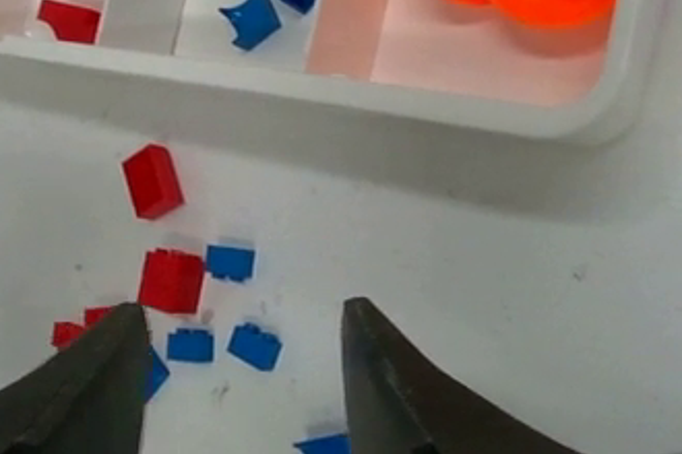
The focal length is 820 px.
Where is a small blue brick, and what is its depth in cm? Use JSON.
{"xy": [253, 345], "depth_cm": 27.1}
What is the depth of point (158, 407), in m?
0.30
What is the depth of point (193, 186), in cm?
30.1
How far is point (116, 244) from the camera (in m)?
0.32
